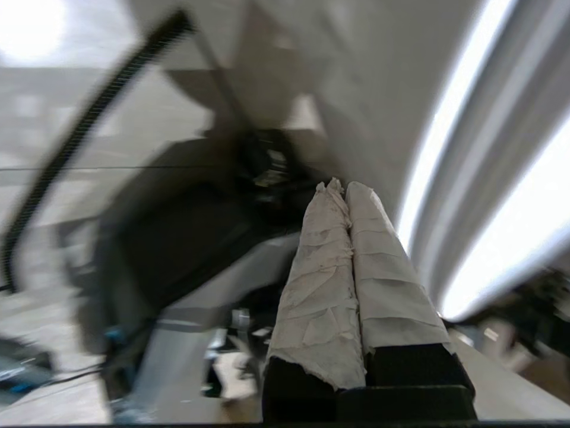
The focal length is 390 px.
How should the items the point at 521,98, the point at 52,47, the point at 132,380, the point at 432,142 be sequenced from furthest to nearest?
the point at 132,380
the point at 52,47
the point at 432,142
the point at 521,98

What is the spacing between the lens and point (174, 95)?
20.78 inches

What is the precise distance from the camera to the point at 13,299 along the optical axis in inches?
26.66

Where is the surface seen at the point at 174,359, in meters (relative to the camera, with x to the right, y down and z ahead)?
(-0.146, 0.195, 0.523)

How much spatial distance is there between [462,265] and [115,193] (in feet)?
1.781

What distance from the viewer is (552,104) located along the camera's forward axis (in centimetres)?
12.4

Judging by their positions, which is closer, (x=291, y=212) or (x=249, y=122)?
(x=291, y=212)

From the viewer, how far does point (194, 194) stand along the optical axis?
62.5 centimetres

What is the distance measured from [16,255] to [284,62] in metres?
0.506

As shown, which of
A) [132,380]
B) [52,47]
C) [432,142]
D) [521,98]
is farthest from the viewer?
[132,380]

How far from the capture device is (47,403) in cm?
95.2

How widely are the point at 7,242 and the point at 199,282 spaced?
34.1cm

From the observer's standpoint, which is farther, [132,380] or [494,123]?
[132,380]

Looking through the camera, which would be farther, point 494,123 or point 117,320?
point 117,320

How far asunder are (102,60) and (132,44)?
3.8 cm

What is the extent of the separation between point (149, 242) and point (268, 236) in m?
0.205

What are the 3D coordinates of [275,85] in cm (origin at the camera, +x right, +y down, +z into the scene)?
(-1.3, -19.6, 59.5)

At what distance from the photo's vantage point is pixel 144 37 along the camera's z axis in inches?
18.26

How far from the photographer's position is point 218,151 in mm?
630

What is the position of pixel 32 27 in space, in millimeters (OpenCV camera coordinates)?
(-260, -193, 414)

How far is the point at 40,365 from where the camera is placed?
2.758 ft

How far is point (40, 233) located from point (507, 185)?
64.8 cm

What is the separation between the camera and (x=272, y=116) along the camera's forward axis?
2.069 ft
